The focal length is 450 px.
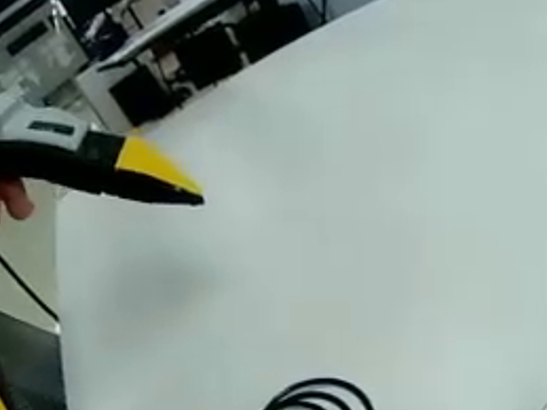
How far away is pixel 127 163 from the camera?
0.214 meters

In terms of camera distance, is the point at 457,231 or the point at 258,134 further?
the point at 258,134

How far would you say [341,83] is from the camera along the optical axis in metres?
0.393

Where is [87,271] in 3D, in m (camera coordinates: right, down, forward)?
(-0.146, 0.048, 0.327)

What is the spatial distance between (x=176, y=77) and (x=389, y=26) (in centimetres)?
382.7

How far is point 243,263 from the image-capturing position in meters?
0.241

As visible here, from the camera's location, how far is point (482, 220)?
18.6 cm

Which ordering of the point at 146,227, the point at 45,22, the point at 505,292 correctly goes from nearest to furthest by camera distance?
1. the point at 505,292
2. the point at 146,227
3. the point at 45,22

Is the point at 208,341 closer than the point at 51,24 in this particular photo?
Yes

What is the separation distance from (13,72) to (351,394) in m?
6.030

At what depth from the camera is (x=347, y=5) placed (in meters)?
2.187

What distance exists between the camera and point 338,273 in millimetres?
201

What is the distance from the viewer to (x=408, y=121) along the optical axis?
0.286 meters

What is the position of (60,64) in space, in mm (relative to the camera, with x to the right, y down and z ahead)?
(-2617, -1845, 4960)

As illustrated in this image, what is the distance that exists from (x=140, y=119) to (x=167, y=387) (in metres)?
3.947

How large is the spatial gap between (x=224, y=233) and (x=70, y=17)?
3.708 meters

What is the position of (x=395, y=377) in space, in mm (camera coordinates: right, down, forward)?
(44, 60, 145)

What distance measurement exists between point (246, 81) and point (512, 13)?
319 millimetres

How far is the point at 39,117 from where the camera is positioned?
0.217 m

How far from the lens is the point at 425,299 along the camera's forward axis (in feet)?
0.547

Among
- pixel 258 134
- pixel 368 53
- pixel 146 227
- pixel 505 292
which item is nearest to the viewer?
pixel 505 292

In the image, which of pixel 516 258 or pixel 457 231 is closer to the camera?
pixel 516 258

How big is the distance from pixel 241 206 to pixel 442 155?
0.427 feet
